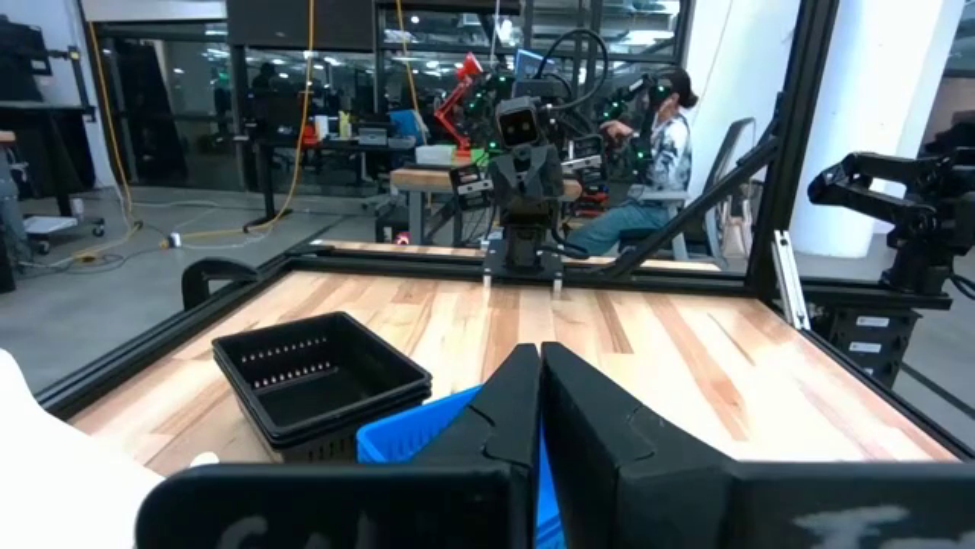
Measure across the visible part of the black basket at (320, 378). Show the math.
True size ≈ 12.3 cm
Opposite edges: (242, 408), (420, 369)
Apparent size = √((420 - 242)² + (408 - 369)²) = 182 px
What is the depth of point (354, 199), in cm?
476.1
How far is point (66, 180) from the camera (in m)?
3.646
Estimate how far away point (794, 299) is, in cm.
68.5
